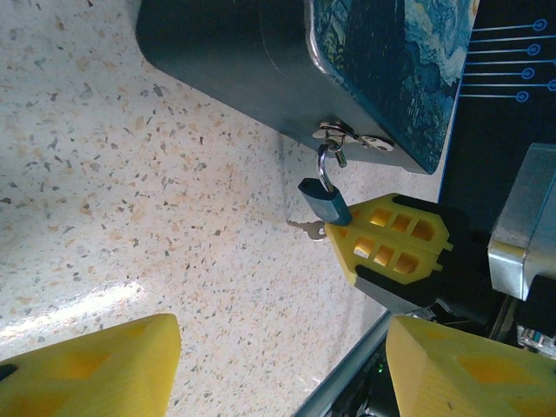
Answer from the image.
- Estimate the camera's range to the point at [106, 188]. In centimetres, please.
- ~12 cm
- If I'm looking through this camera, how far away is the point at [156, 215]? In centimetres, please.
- ~14 cm
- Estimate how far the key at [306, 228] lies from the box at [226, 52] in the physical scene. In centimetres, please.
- ~14 cm
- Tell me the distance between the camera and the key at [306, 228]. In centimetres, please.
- ~22 cm
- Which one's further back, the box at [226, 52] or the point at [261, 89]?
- the point at [261, 89]
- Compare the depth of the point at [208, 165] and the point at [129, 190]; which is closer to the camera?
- the point at [129, 190]
